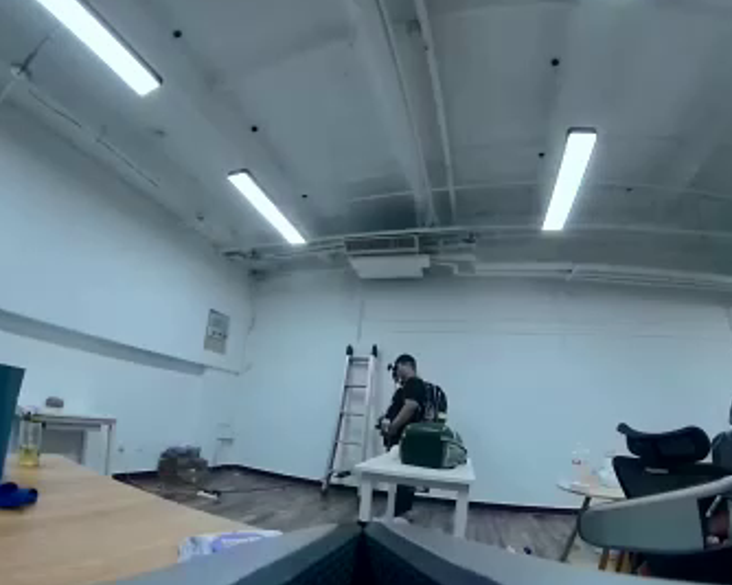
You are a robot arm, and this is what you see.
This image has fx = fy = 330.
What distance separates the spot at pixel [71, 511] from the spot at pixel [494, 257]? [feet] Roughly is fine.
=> around 14 feet
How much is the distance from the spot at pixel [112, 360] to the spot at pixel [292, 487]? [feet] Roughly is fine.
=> around 8 feet
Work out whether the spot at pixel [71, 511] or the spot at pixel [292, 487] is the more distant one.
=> the spot at pixel [292, 487]
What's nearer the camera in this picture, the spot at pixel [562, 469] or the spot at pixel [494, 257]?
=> the spot at pixel [562, 469]
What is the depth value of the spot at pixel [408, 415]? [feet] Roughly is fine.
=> around 9 feet
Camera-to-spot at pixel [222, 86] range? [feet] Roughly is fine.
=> around 8 feet
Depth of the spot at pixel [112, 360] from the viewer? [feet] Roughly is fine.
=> around 9 feet
